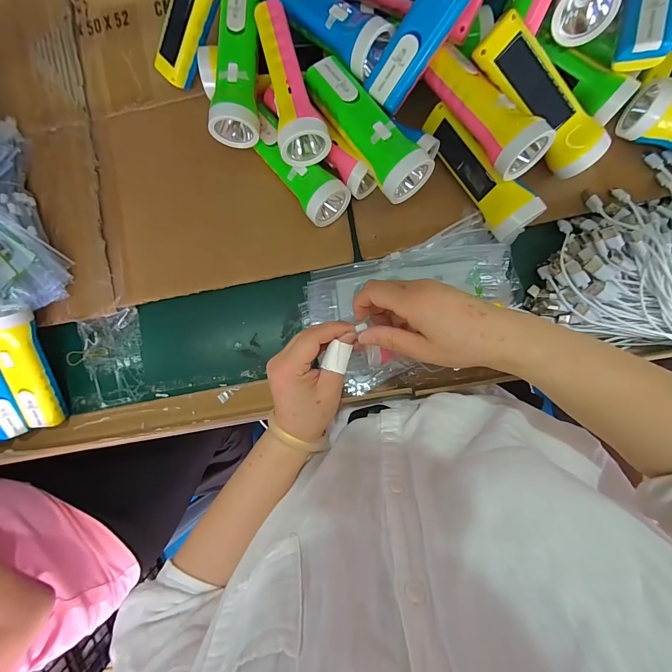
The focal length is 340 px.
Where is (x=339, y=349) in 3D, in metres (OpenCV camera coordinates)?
(0.003, 0.013, 0.314)

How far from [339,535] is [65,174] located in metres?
0.544

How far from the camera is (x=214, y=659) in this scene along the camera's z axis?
21.2cm

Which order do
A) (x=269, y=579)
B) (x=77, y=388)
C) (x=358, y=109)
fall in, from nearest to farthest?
1. (x=269, y=579)
2. (x=358, y=109)
3. (x=77, y=388)

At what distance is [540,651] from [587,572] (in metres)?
0.048

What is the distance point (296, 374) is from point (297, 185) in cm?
22.3

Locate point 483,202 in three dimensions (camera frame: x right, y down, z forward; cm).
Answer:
(16.2, -14.7, 37.0)

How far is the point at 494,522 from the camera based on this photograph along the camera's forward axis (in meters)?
0.209

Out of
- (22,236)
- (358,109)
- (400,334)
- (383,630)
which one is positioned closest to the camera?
(383,630)

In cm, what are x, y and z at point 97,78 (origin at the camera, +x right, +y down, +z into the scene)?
(-31.5, -34.0, 44.5)

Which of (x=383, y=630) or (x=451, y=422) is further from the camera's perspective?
(x=451, y=422)

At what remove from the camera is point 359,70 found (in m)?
0.341

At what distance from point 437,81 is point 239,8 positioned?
22.3 centimetres

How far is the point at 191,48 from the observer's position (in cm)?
39.5

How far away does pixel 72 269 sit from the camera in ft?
1.444

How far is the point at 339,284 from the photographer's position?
410mm

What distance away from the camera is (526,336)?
0.863 ft

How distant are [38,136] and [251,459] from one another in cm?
50.6

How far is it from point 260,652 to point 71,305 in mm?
457

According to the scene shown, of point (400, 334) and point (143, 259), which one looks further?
point (143, 259)

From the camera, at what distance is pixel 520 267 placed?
41.0 cm

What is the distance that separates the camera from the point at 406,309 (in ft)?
0.930

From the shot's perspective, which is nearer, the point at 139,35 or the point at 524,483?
the point at 524,483
